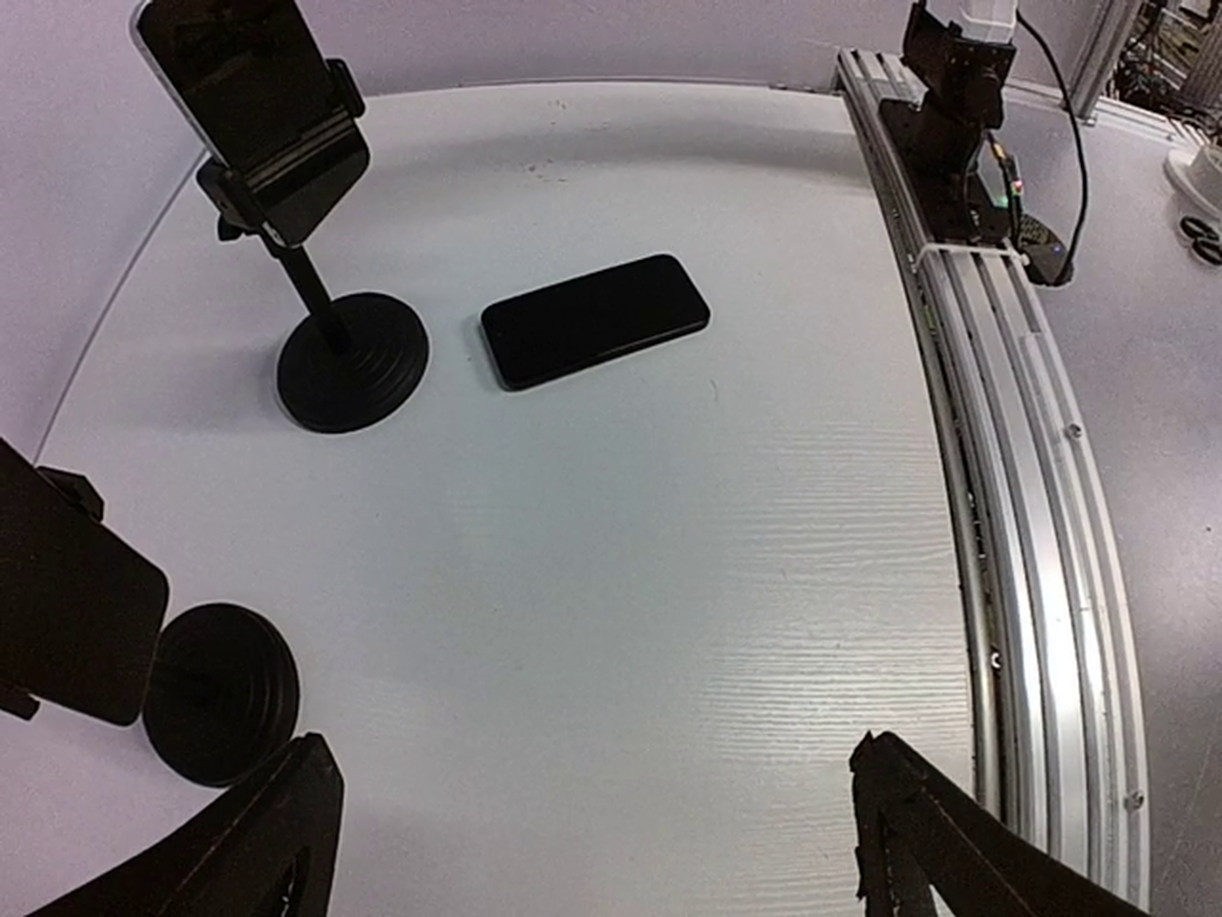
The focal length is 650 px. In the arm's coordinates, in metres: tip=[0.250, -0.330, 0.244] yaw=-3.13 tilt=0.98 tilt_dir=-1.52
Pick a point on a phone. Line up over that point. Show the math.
Phone: pixel (562, 329)
Going straight down, the gripper lands at: (621, 794)
Gap right in the picture ≈ -0.034 m
Gap up in the picture ≈ 0.284 m
Picture right, in the arm's axes = (cos(yaw), sin(yaw)) = (cos(-3.13), sin(-3.13)) = (-1.000, -0.012)
Picture up, in the arm's axes = (-sin(yaw), cos(yaw)) = (0.012, -1.000)
Move = gap right × picture right + gap up × picture up = -0.034 × (-1.000, -0.012) + 0.284 × (0.012, -1.000) = (0.037, -0.284) m
New position = tip + move = (0.250, -0.330) + (0.037, -0.284) = (0.287, -0.614) m
Distance to move = √(0.037² + (-0.284)²) = 0.286 m
Lined up already (within 0.02 m)? 0.286 ≥ 0.02, so no
